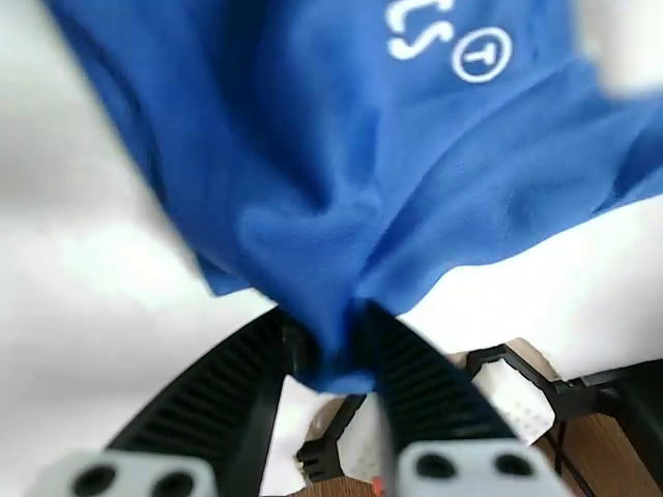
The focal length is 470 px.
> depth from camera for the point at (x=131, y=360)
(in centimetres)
18.5 centimetres.
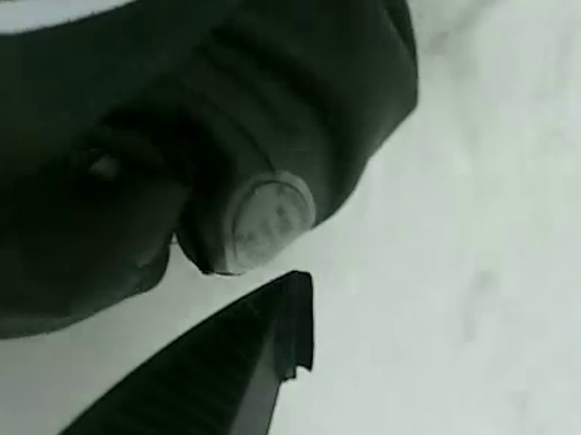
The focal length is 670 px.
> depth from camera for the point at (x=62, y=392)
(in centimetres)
19.9 centimetres.
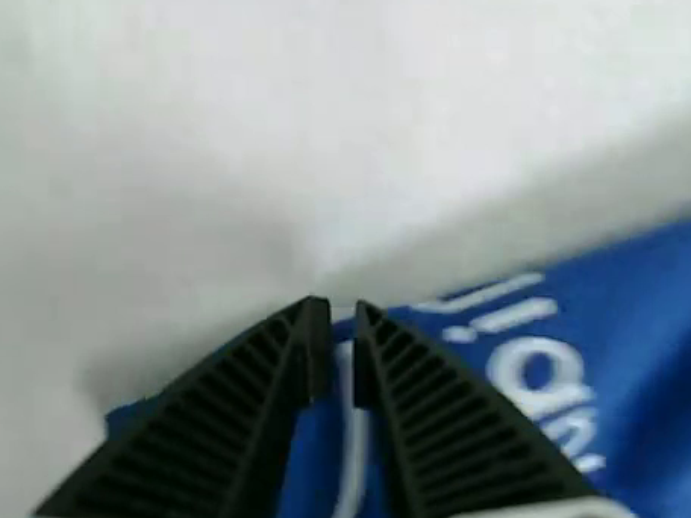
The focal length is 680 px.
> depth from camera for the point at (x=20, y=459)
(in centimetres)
15.4 centimetres.
